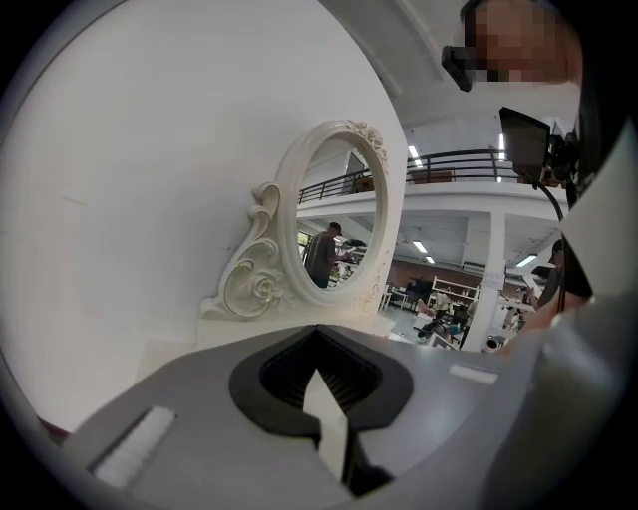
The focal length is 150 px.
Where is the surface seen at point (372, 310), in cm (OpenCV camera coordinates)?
(28.1, 28.5, 69.1)

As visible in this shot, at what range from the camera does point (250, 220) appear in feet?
1.098

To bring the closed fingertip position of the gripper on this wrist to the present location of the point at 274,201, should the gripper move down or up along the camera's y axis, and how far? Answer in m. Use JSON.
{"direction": "up", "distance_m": 0.167}

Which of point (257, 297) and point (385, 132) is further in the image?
point (385, 132)

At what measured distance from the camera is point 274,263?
347 mm

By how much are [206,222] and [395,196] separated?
81.4 centimetres

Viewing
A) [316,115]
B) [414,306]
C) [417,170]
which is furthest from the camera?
[414,306]

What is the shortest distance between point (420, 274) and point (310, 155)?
20.821 feet

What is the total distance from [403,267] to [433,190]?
12.932 ft

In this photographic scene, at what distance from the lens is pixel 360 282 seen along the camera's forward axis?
1.932ft

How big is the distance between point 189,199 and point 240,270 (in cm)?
18.3

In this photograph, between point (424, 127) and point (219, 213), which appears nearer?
point (219, 213)

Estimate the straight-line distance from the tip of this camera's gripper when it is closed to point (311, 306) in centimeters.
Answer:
35.2

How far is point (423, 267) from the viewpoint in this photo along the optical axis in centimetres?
511.9

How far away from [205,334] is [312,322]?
0.310 m

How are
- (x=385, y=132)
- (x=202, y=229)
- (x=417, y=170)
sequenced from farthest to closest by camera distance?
1. (x=417, y=170)
2. (x=385, y=132)
3. (x=202, y=229)

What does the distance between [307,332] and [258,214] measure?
277mm

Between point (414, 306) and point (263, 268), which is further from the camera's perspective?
point (414, 306)

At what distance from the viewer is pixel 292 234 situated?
1.159 ft

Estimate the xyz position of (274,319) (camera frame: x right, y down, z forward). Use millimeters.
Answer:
(-107, 176, 373)

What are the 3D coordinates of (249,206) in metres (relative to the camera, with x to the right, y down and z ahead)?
(-0.153, -0.108, 0.328)

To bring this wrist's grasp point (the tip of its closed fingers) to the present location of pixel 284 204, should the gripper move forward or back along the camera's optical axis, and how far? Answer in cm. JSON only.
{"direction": "forward", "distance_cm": 21.9}

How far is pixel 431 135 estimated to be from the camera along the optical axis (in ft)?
9.827

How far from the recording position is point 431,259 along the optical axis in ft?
15.379

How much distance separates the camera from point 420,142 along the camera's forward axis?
3412 mm

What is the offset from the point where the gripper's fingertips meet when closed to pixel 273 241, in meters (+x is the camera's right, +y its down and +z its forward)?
(-0.103, -0.079, 0.226)

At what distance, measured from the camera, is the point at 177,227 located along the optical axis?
0.240 m
